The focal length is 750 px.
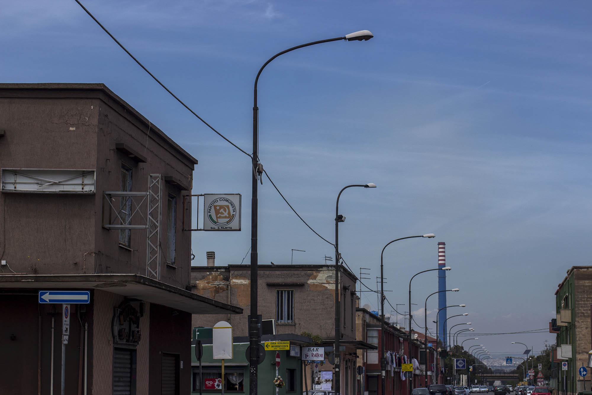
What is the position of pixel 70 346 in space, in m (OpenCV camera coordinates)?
(-4.82, 3.18, 15.98)

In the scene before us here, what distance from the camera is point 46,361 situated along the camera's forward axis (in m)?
15.9

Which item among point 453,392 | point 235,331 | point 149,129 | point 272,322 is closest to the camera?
point 149,129

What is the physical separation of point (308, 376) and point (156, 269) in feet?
90.1

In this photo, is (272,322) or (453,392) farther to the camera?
(453,392)

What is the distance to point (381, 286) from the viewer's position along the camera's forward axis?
39812mm

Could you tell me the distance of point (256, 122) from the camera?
63.4ft

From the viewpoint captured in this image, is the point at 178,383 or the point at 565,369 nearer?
the point at 178,383

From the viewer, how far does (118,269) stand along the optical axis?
17.6 m

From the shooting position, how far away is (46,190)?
53.6ft

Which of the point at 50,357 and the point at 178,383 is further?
the point at 178,383

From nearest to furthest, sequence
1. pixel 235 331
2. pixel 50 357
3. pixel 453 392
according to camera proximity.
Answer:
pixel 50 357
pixel 235 331
pixel 453 392

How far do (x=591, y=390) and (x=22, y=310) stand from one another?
53853mm

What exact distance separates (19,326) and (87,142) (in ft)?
13.9

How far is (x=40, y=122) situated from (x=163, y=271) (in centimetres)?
615

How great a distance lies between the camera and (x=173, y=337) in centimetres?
2280

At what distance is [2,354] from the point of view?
15852mm

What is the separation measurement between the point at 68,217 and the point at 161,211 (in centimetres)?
352

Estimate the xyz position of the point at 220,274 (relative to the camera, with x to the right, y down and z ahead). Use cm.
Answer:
(-477, 487, 4759)

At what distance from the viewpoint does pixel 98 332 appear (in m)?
16.7

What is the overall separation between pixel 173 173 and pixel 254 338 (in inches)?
251

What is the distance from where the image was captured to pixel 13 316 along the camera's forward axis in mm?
16094

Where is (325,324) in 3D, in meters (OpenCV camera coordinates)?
(1.84, 7.93, 46.75)
